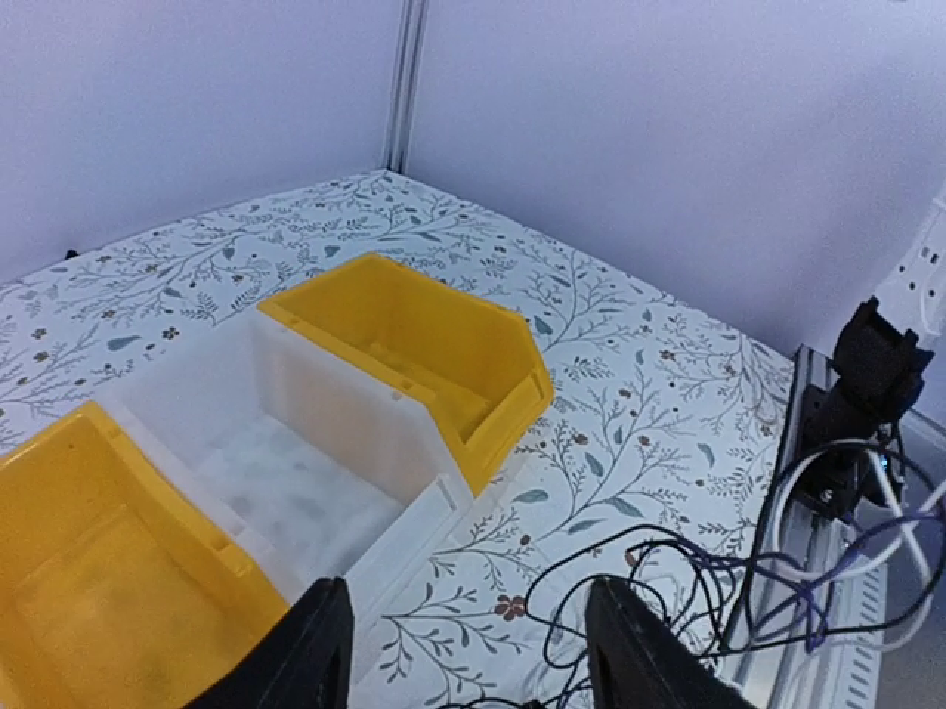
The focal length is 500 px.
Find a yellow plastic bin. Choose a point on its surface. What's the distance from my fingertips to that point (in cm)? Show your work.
Where the fingertips would meet: pixel (470, 602), depth ≈ 9.4 cm
Yellow plastic bin: pixel (448, 347), depth ≈ 38.7 cm
Ahead = object depth − fingertip depth = 38.7 − 9.4 = 29.3 cm
Right of the fingertips ≈ -1.6 cm
Down from the fingertips ≈ -5.2 cm
Straight-line distance = √(ahead² + right² + down²) = √(29.3² + (-1.6)² + (-5.2)²) = 29.8 cm
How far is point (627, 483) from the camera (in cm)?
34.3
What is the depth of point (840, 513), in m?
0.329
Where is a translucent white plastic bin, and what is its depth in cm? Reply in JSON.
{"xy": [320, 466], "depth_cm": 30.9}
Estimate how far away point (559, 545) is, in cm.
29.3
